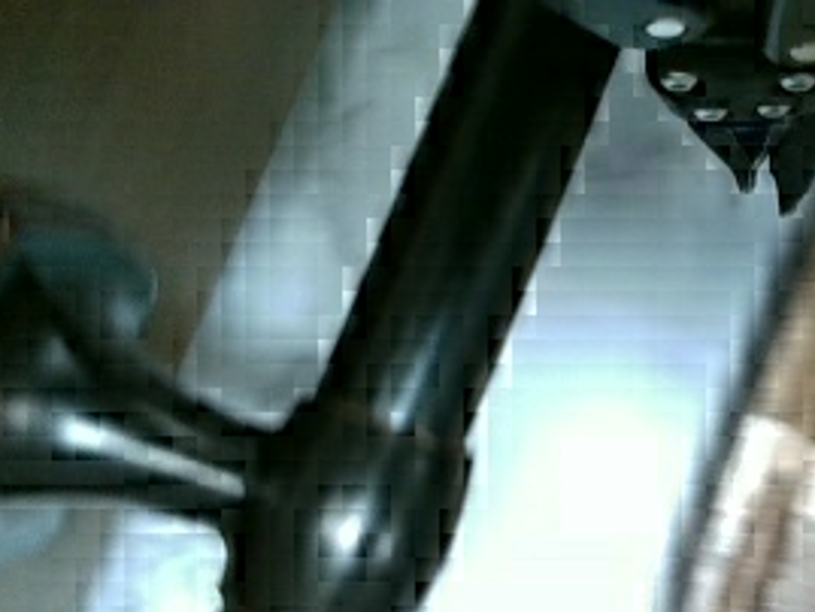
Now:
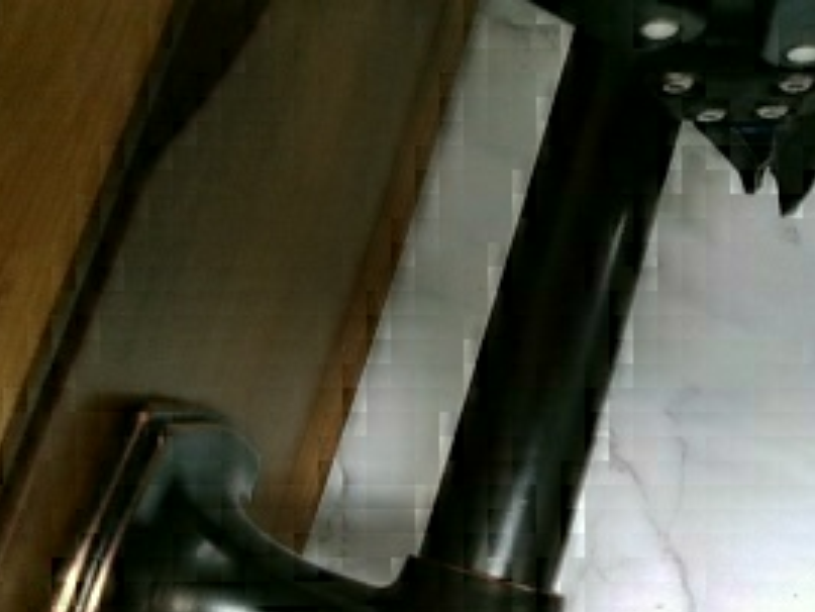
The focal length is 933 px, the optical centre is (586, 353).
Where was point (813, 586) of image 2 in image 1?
[544, 404]
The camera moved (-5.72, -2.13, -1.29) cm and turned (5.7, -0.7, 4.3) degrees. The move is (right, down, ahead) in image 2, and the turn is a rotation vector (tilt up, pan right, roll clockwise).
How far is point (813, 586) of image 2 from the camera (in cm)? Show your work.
Same point in image 1: (544, 404)
Lens distortion: small
Corrected for the turn = (544, 404) rotated by (-5.7, 0.7, -4.3) degrees = (563, 500)
Disparity in x = 563 - 813 = -250 px
Pixels from centre = 563 - 586 = -23 px
Depth = (focal length * move right - pixels from centre * move ahead) / disparity = (933 * (-5.72) - (-23) * (-1.29)) / (-250) = (-5336.76 - 29.67) / (-250) = -5366.43 / (-250) = 21.5 cm
